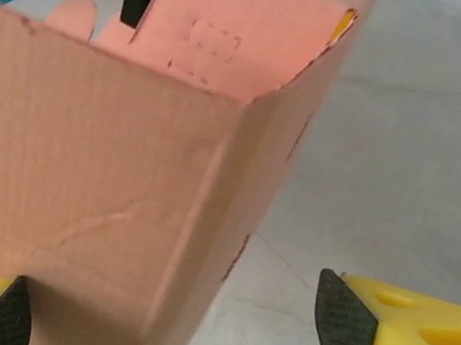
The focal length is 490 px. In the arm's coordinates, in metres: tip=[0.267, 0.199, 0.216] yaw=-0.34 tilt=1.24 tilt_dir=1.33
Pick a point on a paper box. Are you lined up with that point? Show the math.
Paper box: at (116, 163)
Where the gripper would land if lowered straight down: (174, 303)
Gap right in the picture ~ 0.001 m
Gap up in the picture ~ 0.009 m
Picture right, in the arm's axes = (cos(yaw), sin(yaw)) = (cos(-0.34), sin(-0.34)) = (0.943, -0.333)
Picture up, in the arm's axes = (-sin(yaw), cos(yaw)) = (0.333, 0.943)
Move = gap right * picture right + gap up * picture up = 0.001 * (0.943, -0.333) + 0.009 * (0.333, 0.943) = (0.004, 0.008) m
Target = tip + move = (0.267, 0.199) + (0.004, 0.008) = (0.271, 0.207) m
Distance to move = sqrt(0.004**2 + 0.008**2) = 0.009 m
Lined up (within 0.02 m)? 0.009 < 0.02, so yes
